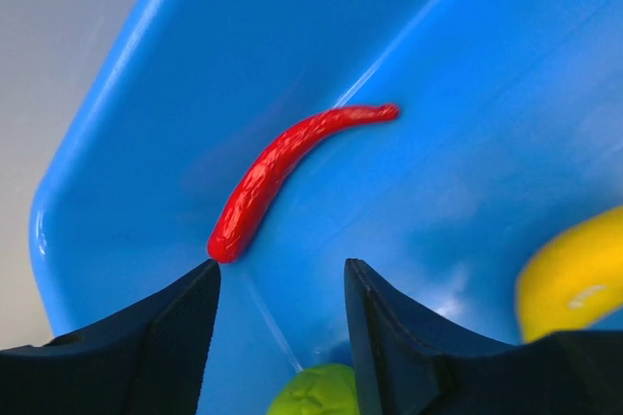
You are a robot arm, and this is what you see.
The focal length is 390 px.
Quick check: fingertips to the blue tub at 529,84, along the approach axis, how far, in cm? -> Approx. 8.8 centimetres.
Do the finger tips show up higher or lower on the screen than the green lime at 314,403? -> Higher.
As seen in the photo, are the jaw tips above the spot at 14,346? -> Yes.
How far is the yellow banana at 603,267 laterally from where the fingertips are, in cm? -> Right: 12.1 centimetres.
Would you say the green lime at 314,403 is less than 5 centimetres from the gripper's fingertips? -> No.
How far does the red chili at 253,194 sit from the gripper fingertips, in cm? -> Approx. 11.7 centimetres.
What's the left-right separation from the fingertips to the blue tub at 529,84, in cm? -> Right: 12.0 centimetres.
